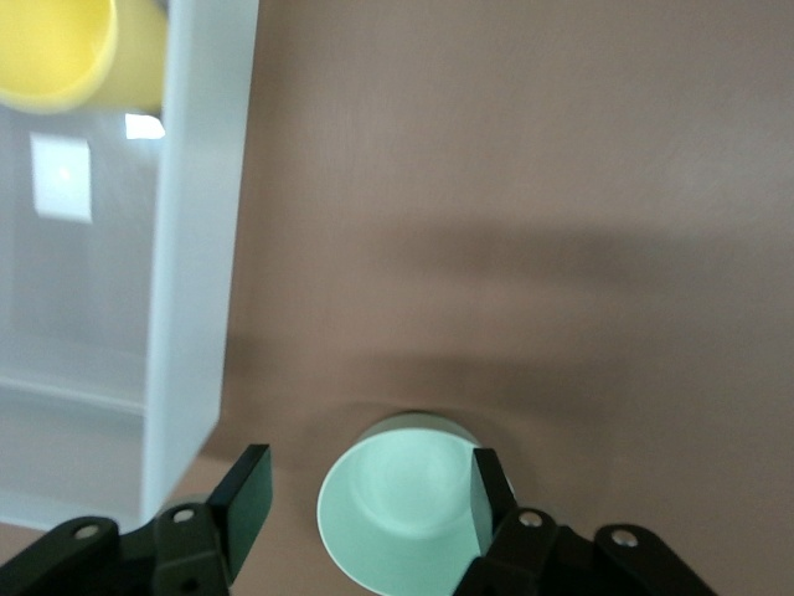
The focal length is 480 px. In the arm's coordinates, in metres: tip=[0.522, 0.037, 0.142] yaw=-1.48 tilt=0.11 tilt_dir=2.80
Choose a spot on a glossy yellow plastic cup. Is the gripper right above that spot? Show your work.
Glossy yellow plastic cup: at (70, 52)
Where the gripper would land: (395, 356)
Error right in the image ≈ -0.170 m
Error up in the image ≈ 0.179 m
Image right, in the arm's axes = (cos(yaw), sin(yaw)) = (cos(-1.48), sin(-1.48)) = (0.091, -0.996)
Image up, in the arm's axes = (-sin(yaw), cos(yaw)) = (0.996, 0.091)
Move = error right * image right + error up * image up = -0.170 * (0.091, -0.996) + 0.179 * (0.996, 0.091) = (0.163, 0.186) m
Target = tip + move = (0.522, 0.037) + (0.163, 0.186) = (0.685, 0.223) m
Distance to move = sqrt(0.163^2 + 0.186^2) = 0.247 m
Lined up (within 0.02 m)? 0.247 >= 0.02, so no
